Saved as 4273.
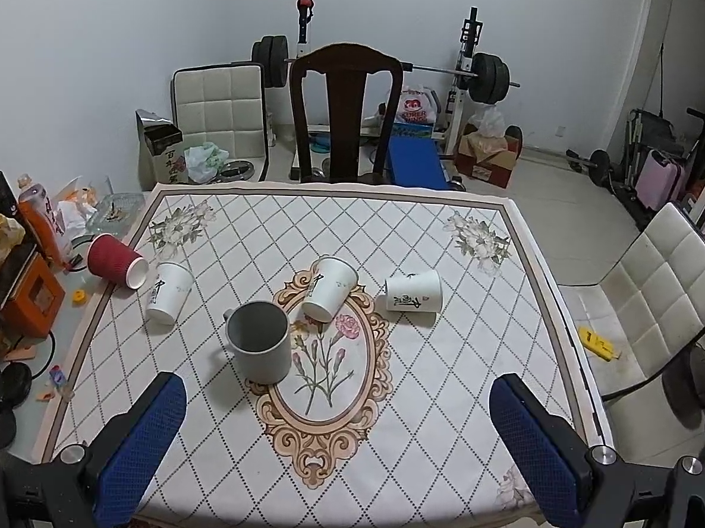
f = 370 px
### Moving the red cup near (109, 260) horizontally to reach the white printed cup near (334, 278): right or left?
Right

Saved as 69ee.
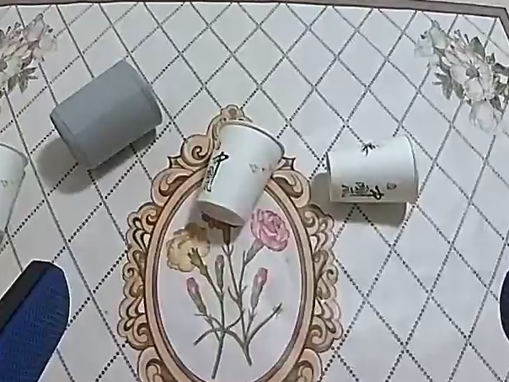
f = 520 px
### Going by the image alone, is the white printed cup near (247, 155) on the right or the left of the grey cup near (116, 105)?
Right

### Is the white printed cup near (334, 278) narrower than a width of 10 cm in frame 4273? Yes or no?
Yes

